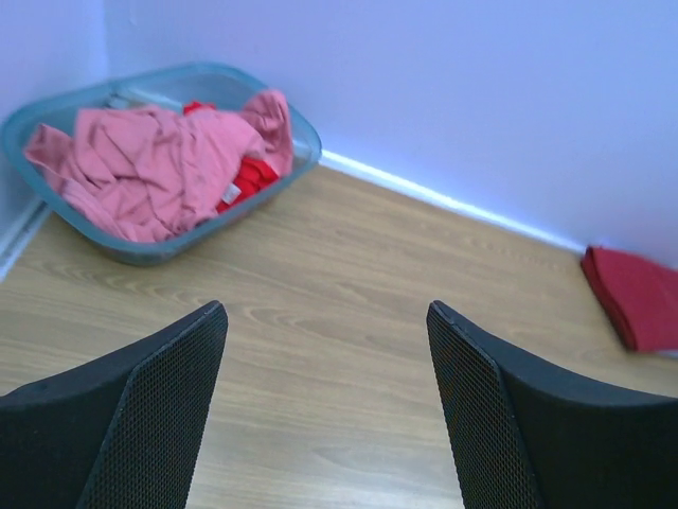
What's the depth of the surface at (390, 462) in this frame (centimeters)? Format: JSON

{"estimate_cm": 46.1}

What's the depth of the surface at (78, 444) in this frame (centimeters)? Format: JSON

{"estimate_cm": 6.8}

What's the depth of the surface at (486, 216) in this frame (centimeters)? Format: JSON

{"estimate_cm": 79.5}

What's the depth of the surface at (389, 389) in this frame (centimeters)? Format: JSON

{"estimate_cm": 51.3}

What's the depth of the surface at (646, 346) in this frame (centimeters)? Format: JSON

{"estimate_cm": 70.1}

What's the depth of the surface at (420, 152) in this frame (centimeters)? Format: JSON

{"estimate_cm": 71.9}

